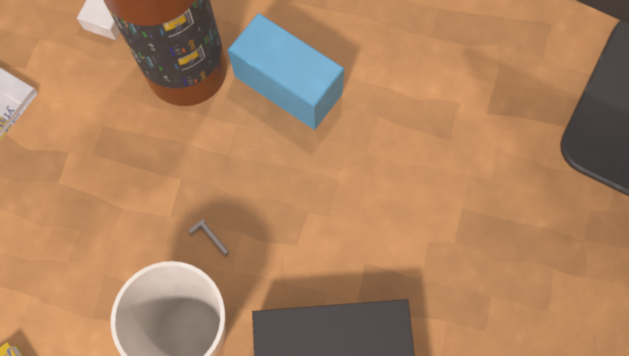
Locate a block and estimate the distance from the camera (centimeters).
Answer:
(286, 70), 62.1 centimeters

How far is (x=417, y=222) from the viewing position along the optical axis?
0.639 meters

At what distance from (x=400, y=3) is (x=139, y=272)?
1.185 feet

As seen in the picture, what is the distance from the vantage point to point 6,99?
2.179 feet

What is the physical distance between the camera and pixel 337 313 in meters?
0.567

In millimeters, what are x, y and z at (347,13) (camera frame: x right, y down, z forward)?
(32, -157, 700)

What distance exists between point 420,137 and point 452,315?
0.527 feet

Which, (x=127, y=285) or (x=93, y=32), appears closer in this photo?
(x=127, y=285)

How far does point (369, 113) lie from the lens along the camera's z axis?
26.37 inches

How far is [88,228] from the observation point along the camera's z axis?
25.19 inches

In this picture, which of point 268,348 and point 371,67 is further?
point 371,67

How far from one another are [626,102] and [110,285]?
48.4cm

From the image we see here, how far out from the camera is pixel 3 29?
2.291ft

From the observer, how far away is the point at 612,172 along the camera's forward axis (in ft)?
2.102

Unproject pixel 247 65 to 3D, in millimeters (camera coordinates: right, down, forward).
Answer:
(-58, -97, 631)

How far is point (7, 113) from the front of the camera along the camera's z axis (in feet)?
2.165

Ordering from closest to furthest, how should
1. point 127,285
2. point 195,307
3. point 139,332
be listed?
point 127,285 < point 139,332 < point 195,307

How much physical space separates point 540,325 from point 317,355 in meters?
0.195
